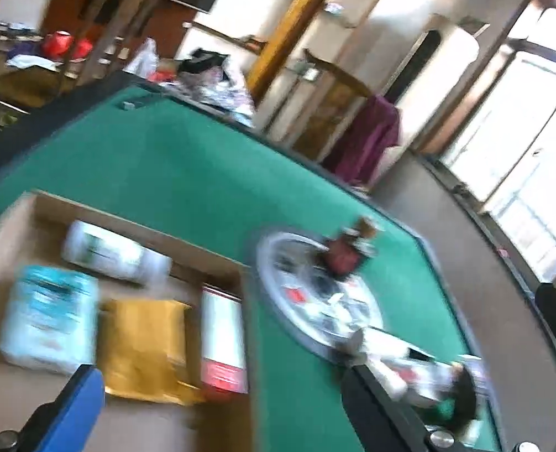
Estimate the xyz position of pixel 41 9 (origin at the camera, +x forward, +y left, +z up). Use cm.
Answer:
(162.8, 156.0, 166.5)

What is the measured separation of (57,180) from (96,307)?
172 mm

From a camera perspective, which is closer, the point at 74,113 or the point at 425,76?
the point at 74,113

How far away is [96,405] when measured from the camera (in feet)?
0.282

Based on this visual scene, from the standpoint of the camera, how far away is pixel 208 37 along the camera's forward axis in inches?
78.14

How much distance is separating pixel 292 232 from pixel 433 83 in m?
1.840

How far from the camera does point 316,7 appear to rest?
1.849 metres

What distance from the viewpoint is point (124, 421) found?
0.171 m

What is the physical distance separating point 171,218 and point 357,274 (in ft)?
0.987

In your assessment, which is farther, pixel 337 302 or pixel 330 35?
pixel 330 35

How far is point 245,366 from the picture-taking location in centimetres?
22.9

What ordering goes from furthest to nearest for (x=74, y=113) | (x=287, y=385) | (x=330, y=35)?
(x=330, y=35)
(x=74, y=113)
(x=287, y=385)

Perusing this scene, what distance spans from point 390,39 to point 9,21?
268.3 centimetres

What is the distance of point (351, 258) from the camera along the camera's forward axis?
0.439m

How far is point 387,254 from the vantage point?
658mm

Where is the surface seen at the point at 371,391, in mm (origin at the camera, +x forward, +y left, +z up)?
(88, -29, -47)

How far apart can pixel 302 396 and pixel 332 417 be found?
38 millimetres

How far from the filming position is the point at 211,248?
0.363m

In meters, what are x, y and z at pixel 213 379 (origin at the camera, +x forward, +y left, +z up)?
(0.207, 0.042, -0.102)

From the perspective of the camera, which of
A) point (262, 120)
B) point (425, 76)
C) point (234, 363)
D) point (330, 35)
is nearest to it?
point (234, 363)

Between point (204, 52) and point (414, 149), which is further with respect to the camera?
point (414, 149)

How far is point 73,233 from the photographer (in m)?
0.230

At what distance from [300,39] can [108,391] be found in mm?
2237
